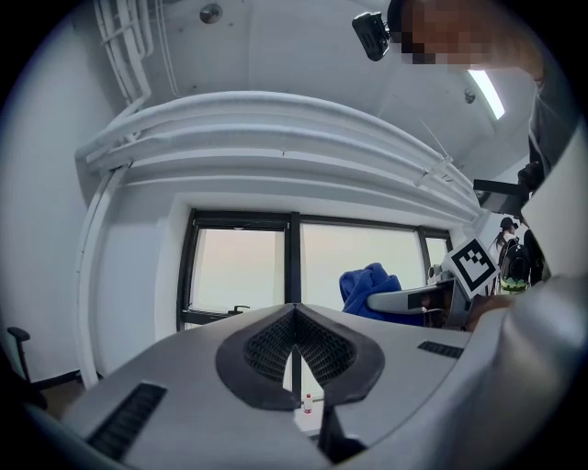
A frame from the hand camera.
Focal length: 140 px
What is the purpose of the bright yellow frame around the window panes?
The window frame is dark, not yellow.
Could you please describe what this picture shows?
A wide-angle view past a gripper's dark textured jaws shows a white-walled room with windows, large overhead pipes, a blue fabric item and a square black-and-white marker, with a partly blurred person at the upper right.
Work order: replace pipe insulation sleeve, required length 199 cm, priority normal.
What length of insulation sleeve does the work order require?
The work order requires a length of 199 cm.
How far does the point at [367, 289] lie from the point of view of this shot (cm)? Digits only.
19
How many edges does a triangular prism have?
Nine edges.
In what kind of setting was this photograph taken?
It was taken indoors, in a room with pale walls and exposed pipes.
